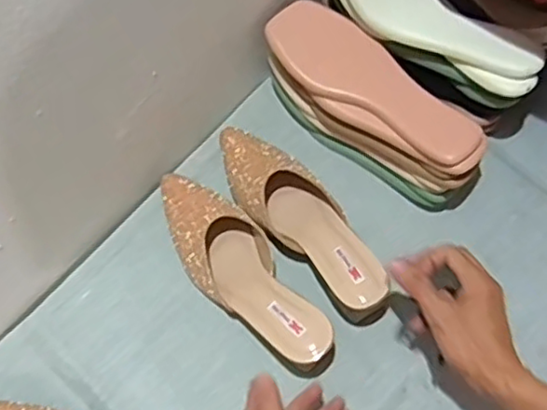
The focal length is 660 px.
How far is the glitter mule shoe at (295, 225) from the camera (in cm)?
67.4
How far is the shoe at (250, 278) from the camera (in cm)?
66.1
